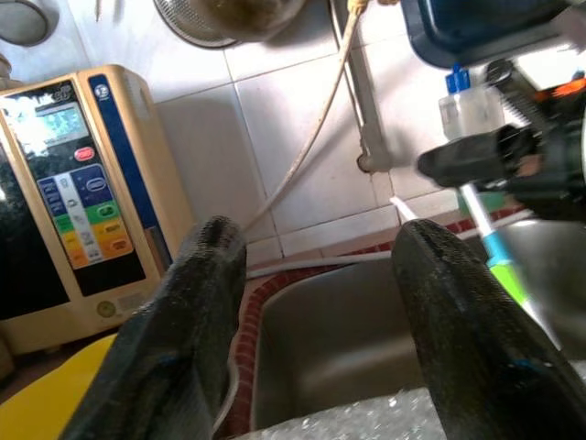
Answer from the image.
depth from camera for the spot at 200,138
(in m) 0.554
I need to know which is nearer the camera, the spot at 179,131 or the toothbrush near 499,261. toothbrush near 499,261
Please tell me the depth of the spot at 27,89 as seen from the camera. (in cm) 36.9
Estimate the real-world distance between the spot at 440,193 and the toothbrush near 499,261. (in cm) 41.4
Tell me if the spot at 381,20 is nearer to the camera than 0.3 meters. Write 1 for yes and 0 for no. 0
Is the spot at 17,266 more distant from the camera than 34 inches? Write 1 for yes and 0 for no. 0
